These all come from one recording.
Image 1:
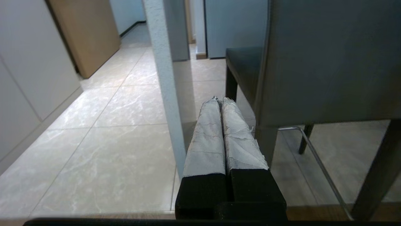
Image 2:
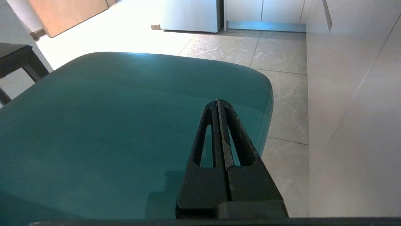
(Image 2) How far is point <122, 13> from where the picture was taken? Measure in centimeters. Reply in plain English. The range from the camera to point <122, 13> is 262 cm.
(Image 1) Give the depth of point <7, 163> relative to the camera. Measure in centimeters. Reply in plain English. Measured from the camera, point <7, 163> is 109 cm away.
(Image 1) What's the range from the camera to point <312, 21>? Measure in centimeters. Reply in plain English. The estimated depth of point <312, 21> from the camera is 30 cm.
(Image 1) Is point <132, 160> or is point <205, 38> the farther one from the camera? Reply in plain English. Of point <132, 160> and point <205, 38>, the one sitting further away is point <205, 38>.
